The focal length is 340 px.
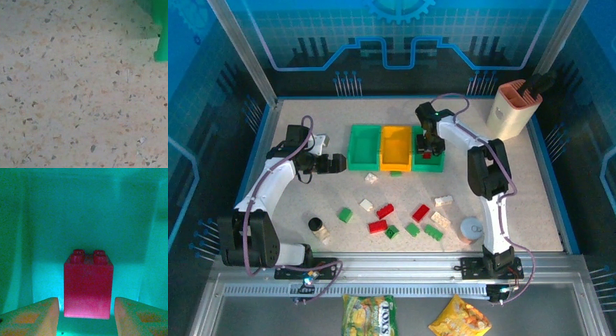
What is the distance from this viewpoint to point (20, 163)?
20.8 centimetres

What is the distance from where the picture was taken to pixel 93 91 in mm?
212

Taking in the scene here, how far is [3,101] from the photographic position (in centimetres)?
20.6

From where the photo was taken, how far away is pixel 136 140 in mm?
216

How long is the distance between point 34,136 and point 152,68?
0.08 meters

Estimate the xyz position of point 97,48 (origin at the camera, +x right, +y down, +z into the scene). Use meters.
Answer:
(0.009, -0.022, 0.212)

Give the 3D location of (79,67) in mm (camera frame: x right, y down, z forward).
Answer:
(-2, -10, 211)

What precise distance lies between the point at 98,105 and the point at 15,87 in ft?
0.16

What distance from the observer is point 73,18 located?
8.27 inches

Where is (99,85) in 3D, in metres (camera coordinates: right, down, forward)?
(0.010, 0.001, 0.213)

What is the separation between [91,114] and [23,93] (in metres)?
0.04

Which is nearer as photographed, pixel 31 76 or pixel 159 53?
pixel 159 53

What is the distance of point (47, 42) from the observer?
8.21 inches

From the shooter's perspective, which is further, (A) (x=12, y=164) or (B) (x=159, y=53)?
(A) (x=12, y=164)

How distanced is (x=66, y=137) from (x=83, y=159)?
1.7 centimetres

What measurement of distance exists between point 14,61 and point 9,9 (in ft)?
0.10

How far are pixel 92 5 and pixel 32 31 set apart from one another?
0.128 feet

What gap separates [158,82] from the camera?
0.22 m

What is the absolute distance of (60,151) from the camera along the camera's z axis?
21.0 cm

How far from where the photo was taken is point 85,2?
211 mm
